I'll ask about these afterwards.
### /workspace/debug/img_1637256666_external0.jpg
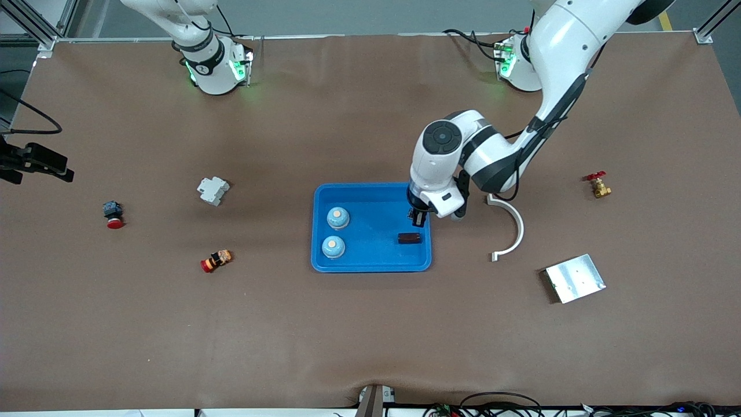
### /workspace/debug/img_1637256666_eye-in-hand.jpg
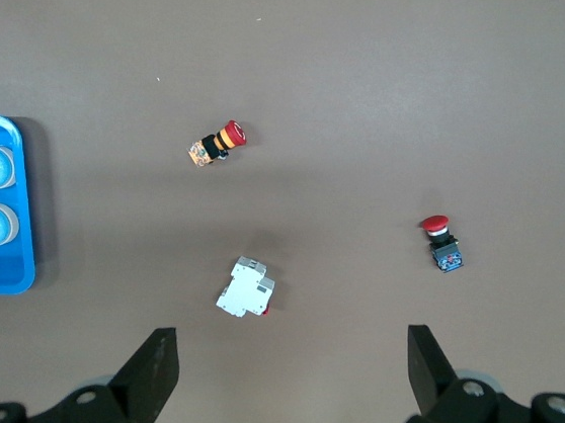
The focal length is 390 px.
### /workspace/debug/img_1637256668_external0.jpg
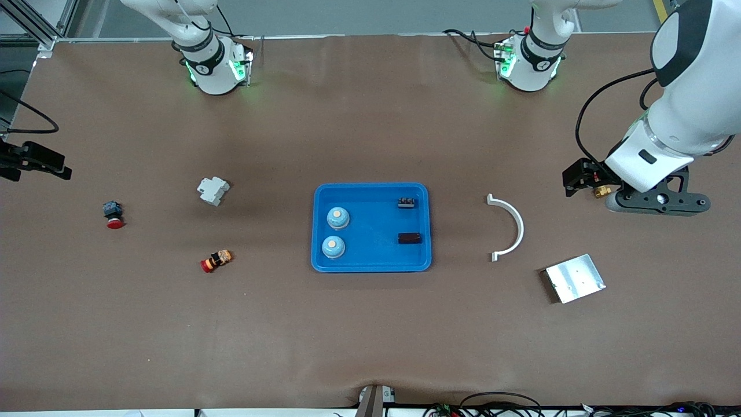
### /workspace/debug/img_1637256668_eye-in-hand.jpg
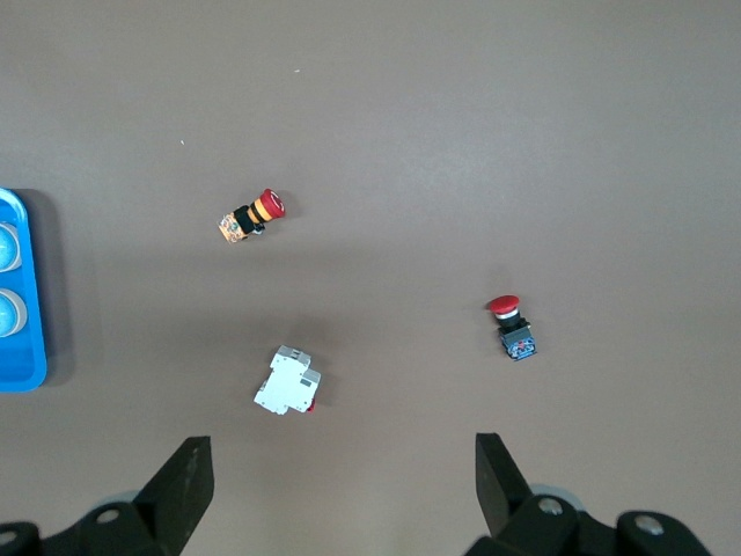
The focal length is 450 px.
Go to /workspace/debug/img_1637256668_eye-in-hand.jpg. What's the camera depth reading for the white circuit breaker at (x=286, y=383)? About 56.6 centimetres
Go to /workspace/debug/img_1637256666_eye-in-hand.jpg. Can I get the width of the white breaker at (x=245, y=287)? About 6.1 centimetres
